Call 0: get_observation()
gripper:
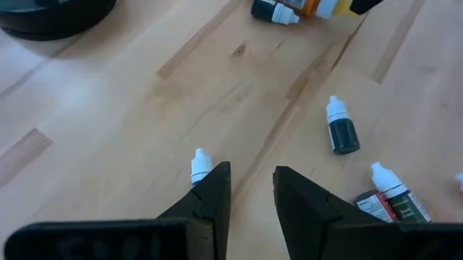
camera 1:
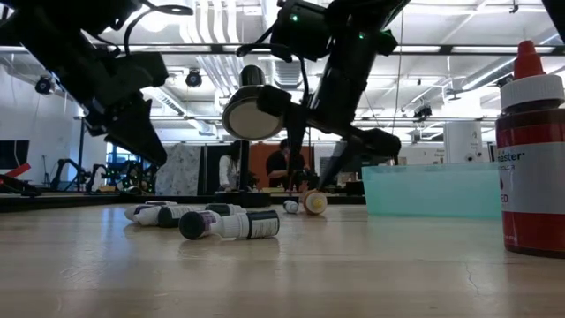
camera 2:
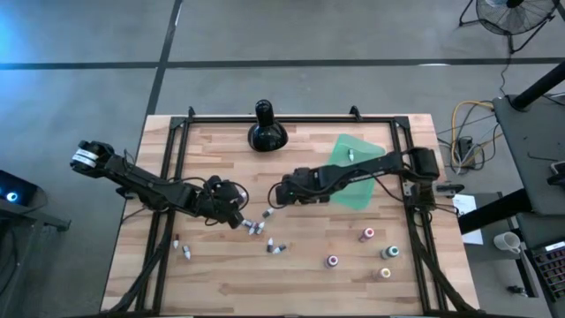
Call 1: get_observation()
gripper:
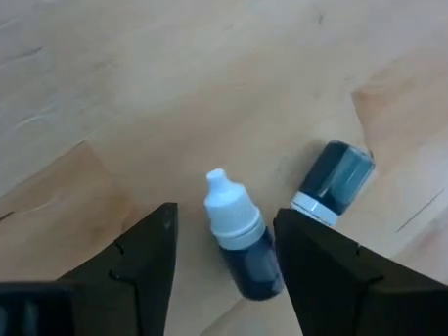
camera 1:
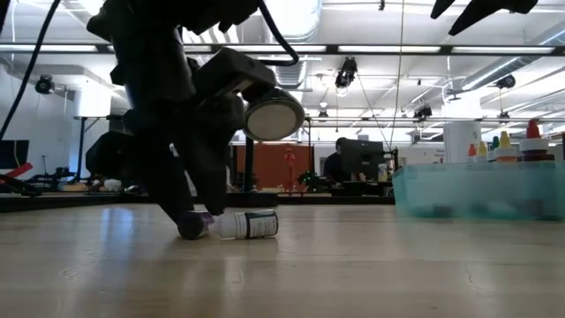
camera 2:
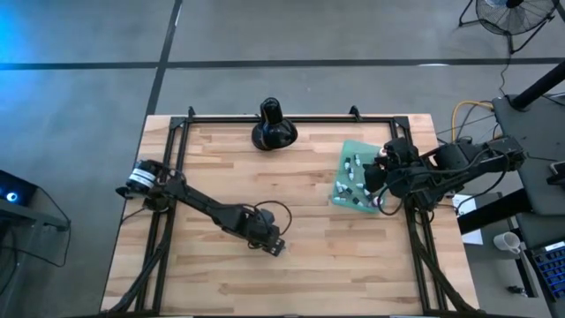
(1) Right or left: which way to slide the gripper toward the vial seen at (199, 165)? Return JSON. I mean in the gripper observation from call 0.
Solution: {"value": "left"}
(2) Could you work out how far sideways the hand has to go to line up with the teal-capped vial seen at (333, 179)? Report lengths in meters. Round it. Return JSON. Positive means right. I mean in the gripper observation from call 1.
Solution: {"right_m": 0.04}
